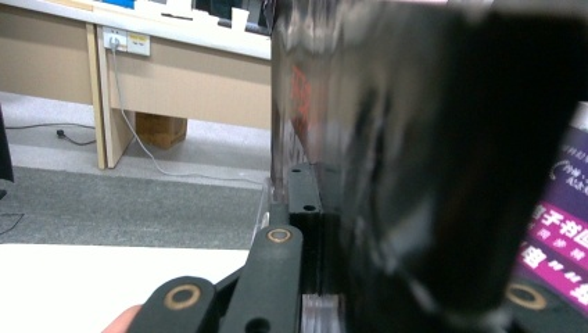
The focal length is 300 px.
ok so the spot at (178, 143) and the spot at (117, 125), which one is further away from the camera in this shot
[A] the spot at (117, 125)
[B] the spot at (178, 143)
B
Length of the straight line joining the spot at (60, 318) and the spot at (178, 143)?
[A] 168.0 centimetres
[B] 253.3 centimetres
A
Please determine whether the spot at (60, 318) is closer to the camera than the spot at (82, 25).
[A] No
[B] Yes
B
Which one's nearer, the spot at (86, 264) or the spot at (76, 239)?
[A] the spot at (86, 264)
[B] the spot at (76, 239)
A
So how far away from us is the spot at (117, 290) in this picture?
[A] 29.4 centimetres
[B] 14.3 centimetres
A
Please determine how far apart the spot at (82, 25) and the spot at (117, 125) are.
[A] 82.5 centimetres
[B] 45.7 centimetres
B
